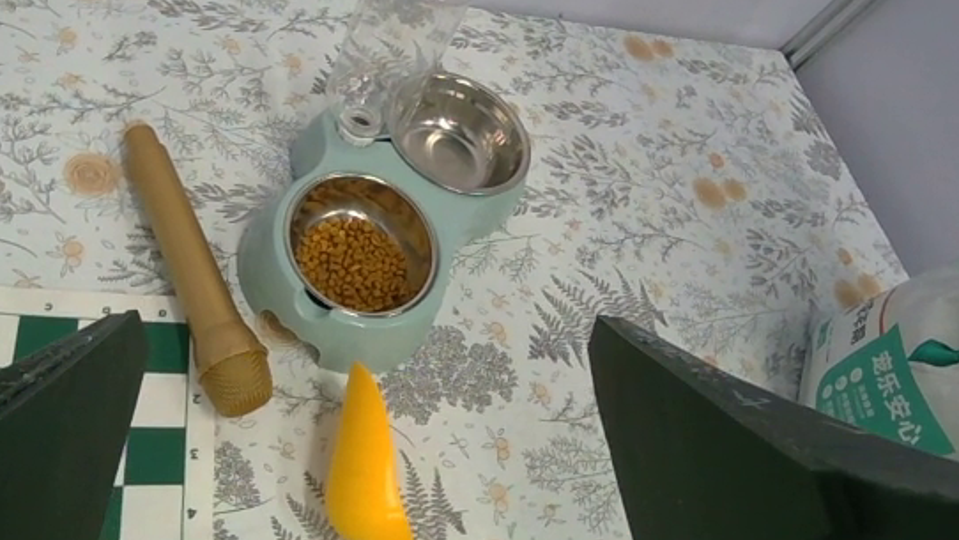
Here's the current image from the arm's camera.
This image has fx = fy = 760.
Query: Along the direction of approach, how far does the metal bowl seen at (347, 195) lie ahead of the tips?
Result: 32.1 cm
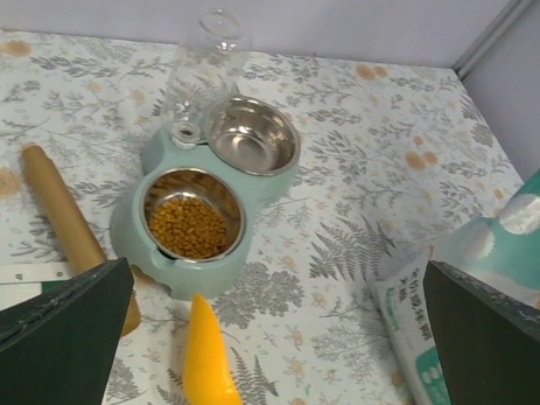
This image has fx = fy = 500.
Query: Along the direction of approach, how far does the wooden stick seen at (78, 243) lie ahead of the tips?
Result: 21.3 cm
